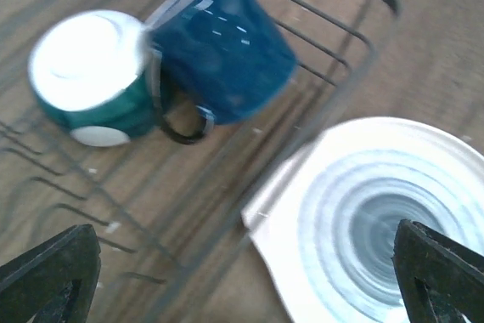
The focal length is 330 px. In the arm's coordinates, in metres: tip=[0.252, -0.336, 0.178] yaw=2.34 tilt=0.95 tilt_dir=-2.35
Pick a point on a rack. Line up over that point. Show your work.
Rack: pixel (161, 201)
Where the gripper would land: (252, 282)
Offset right in the picture ≈ -0.072 m
Offset up in the picture ≈ 0.060 m
Picture right, in the arm's axes = (cos(yaw), sin(yaw)) = (cos(2.34), sin(2.34)) = (-0.696, 0.718)
Picture up, in the arm's axes = (-sin(yaw), cos(yaw)) = (-0.718, -0.696)
Move = offset right × picture right + offset up × picture up = -0.072 × (-0.696, 0.718) + 0.060 × (-0.718, -0.696) = (0.007, -0.093) m
Target = tip + move = (0.252, -0.336) + (0.007, -0.093) = (0.259, -0.429) m
Distance to move = √(0.007² + (-0.093)²) = 0.093 m
Lined up already (within 0.02 m)? 0.093 ≥ 0.02, so no
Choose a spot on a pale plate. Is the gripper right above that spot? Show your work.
Pale plate: pixel (373, 172)
Where the gripper would land: (252, 282)
Offset right in the picture ≈ 0.098 m
Offset up in the picture ≈ 0.078 m
Picture right, in the arm's axes = (cos(yaw), sin(yaw)) = (cos(2.34), sin(2.34)) = (-0.696, 0.718)
Picture up, in the arm's axes = (-sin(yaw), cos(yaw)) = (-0.718, -0.696)
Move = offset right × picture right + offset up × picture up = 0.098 × (-0.696, 0.718) + 0.078 × (-0.718, -0.696) = (-0.124, 0.016) m
Target = tip + move = (0.252, -0.336) + (-0.124, 0.016) = (0.128, -0.320) m
Distance to move = √((-0.124)² + 0.016²) = 0.125 m
Lined up (within 0.02 m)? 0.125 ≥ 0.02, so no
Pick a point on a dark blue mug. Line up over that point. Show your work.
Dark blue mug: pixel (212, 38)
Where the gripper would land: (252, 282)
Offset right in the picture ≈ -0.022 m
Offset up in the picture ≈ 0.133 m
Picture right, in the arm's axes = (cos(yaw), sin(yaw)) = (cos(2.34), sin(2.34)) = (-0.696, 0.718)
Picture up, in the arm's axes = (-sin(yaw), cos(yaw)) = (-0.718, -0.696)
Move = offset right × picture right + offset up × picture up = -0.022 × (-0.696, 0.718) + 0.133 × (-0.718, -0.696) = (-0.080, -0.108) m
Target = tip + move = (0.252, -0.336) + (-0.080, -0.108) = (0.172, -0.444) m
Distance to move = √((-0.080)² + (-0.108)²) = 0.134 m
Lined up already (within 0.02 m)? 0.134 ≥ 0.02, so no
